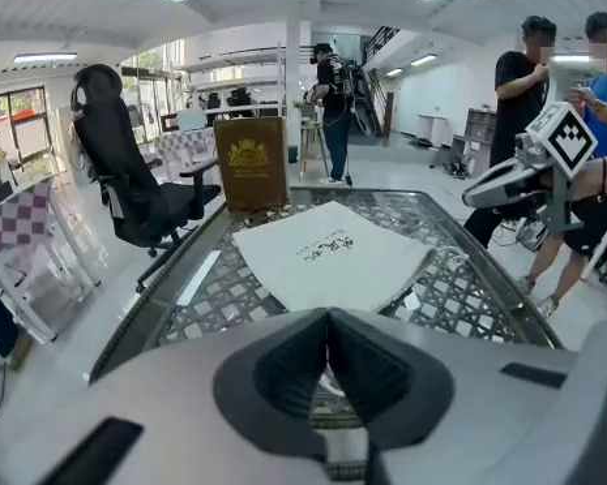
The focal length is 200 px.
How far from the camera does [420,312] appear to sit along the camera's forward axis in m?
0.254

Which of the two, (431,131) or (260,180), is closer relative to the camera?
(260,180)

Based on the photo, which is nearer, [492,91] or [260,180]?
[260,180]

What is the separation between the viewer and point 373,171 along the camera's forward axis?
3063 mm

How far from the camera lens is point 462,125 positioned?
9.814 ft

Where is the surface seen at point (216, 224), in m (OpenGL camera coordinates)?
(-0.206, 0.038, -0.449)

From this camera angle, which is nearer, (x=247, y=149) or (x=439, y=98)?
(x=247, y=149)

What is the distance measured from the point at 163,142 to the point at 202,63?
5.936 feet

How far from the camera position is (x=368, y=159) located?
3694mm

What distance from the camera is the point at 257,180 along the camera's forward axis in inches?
18.06

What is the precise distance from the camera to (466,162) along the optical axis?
286.9 centimetres

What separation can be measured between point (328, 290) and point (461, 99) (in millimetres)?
5258

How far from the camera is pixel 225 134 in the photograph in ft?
1.286

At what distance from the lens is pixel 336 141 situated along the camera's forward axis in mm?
2122

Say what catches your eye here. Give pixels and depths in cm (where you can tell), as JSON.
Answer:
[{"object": "brown boxed book", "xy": [251, 162], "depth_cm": 43.1}, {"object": "black office chair", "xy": [120, 162]}, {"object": "bag", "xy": [332, 257], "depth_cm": 31.9}]

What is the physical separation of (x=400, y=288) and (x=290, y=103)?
12.203ft

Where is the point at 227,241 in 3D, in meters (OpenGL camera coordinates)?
(-0.157, -0.001, -0.402)

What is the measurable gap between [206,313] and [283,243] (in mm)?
171
